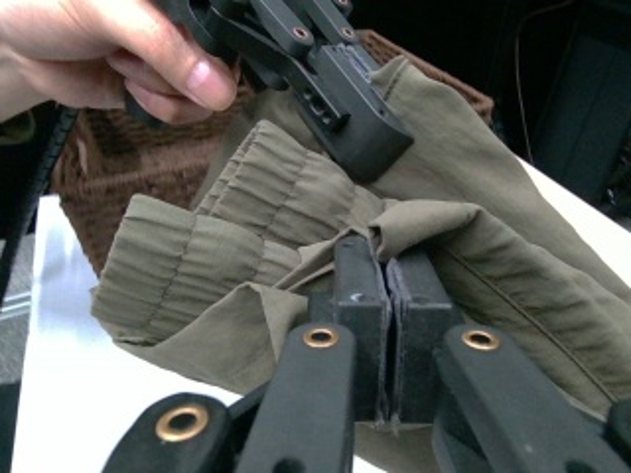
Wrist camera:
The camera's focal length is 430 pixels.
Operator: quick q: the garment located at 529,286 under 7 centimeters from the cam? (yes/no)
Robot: No.
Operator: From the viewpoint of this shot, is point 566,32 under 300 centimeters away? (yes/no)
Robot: Yes.
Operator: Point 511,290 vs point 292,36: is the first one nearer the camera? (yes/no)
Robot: Yes.
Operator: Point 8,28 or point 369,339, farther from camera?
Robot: Point 8,28.
